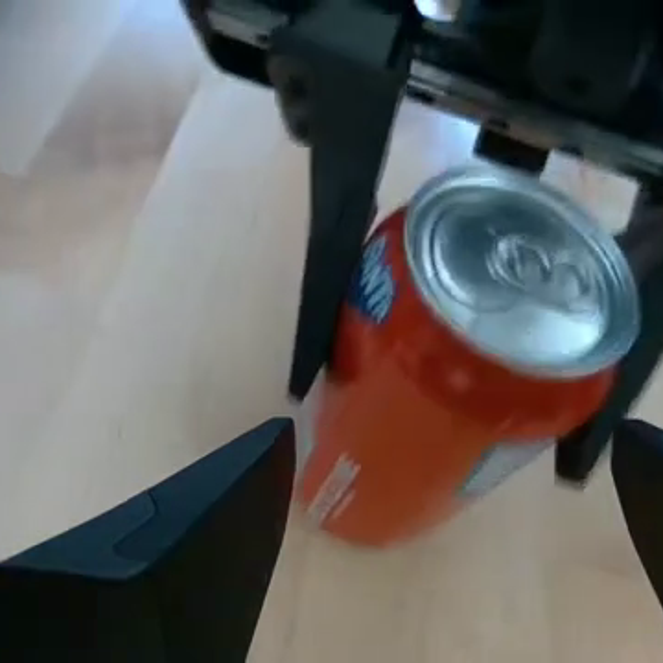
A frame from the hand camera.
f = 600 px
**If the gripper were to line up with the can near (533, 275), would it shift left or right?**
right

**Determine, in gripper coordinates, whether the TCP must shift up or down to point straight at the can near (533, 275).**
up

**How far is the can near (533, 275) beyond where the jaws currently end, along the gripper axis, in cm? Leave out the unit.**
2.5

